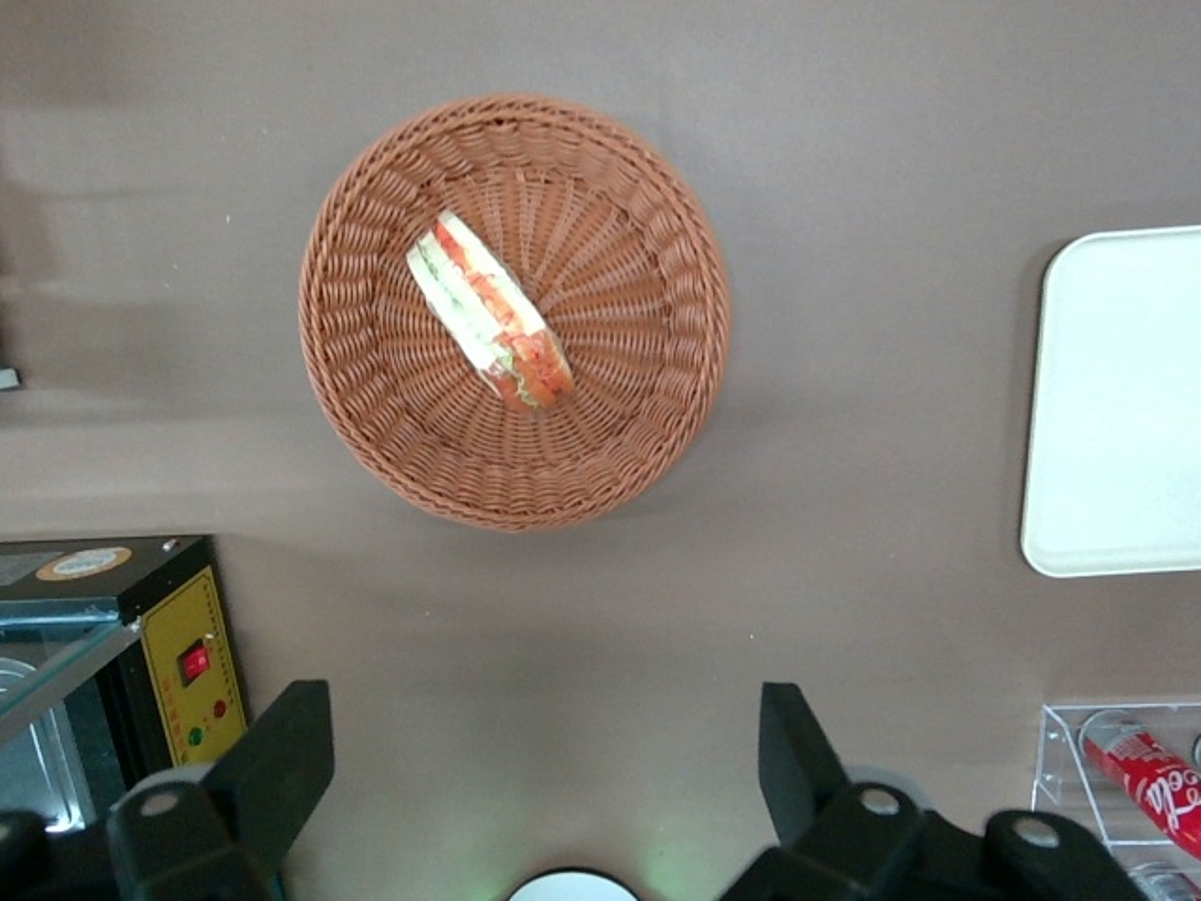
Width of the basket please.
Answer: It's about 29.2 centimetres across.
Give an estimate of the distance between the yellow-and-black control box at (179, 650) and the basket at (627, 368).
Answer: roughly 39.7 centimetres
